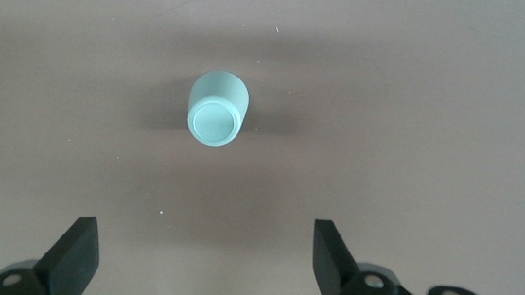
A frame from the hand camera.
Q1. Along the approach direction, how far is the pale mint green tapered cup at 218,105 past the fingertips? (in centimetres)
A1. Roughly 22.0 cm.

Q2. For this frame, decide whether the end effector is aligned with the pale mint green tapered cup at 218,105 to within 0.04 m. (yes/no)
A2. yes

